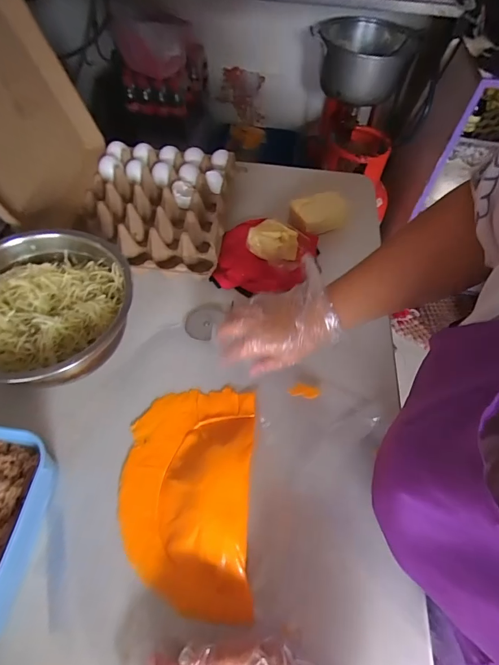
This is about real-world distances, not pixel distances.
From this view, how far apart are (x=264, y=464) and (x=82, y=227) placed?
1.571 feet

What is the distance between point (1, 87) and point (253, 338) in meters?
0.536

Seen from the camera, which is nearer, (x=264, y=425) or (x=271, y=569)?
(x=271, y=569)

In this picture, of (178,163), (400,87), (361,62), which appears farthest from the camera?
(400,87)

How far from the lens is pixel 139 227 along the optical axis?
601 mm

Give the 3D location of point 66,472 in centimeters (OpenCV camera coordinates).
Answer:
(-21.0, 16.1, 42.0)

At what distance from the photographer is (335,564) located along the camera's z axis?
0.395 m

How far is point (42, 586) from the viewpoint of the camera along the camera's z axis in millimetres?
353

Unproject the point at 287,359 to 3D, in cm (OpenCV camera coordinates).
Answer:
(4.3, 3.1, 41.9)

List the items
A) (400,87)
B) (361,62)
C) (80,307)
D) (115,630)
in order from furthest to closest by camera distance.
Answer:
(400,87) → (361,62) → (80,307) → (115,630)

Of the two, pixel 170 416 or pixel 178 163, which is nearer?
pixel 170 416

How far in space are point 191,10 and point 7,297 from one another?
1210mm

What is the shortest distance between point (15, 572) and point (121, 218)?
0.512m

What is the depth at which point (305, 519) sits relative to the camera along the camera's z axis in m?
0.413

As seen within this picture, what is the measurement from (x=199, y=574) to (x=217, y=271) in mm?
402

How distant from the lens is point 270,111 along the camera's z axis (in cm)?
158.5

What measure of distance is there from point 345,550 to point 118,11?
1503 millimetres

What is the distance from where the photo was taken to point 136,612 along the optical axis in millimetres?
364

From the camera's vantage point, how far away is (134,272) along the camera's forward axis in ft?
1.758

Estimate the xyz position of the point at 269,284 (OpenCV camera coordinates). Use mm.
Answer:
(32, -75, 576)

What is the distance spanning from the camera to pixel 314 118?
5.127 feet

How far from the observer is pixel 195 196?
605mm

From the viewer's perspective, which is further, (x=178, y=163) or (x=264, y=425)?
(x=178, y=163)
